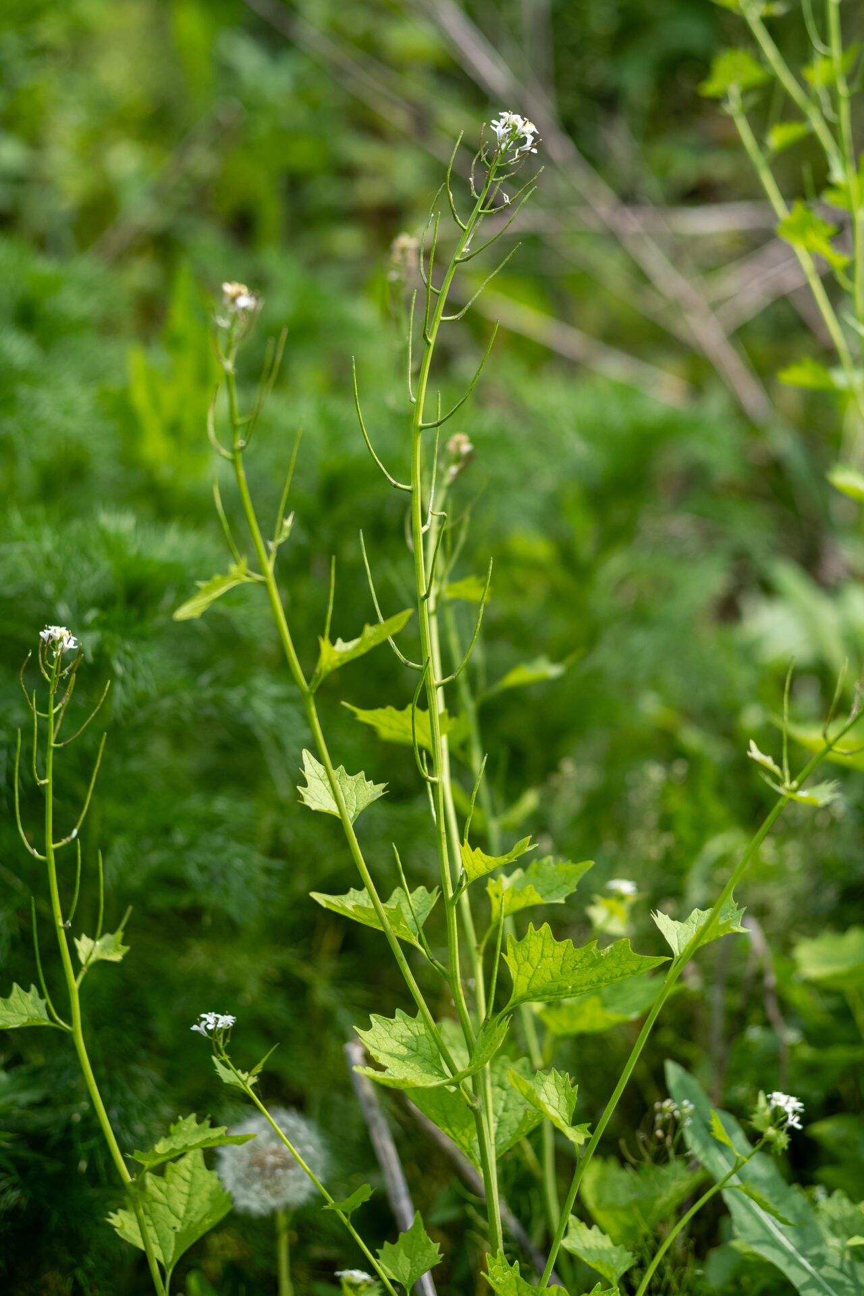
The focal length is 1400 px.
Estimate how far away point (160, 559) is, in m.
0.66
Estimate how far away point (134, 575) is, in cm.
66.0
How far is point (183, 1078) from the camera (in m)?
0.67
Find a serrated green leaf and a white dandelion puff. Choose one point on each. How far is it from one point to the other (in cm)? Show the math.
Serrated green leaf: pixel (566, 966), depth ≈ 44.6 cm
White dandelion puff: pixel (272, 1163), depth ≈ 58.2 cm
Gap in the image plane ≈ 15.7 cm
Depth gap = 58.2 − 44.6 = 13.6 cm
Straight-line distance = √(gap in the image plane² + depth gap²) = √(15.7² + 13.6²) = 20.8 cm
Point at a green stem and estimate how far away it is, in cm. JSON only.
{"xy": [434, 732], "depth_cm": 44.9}
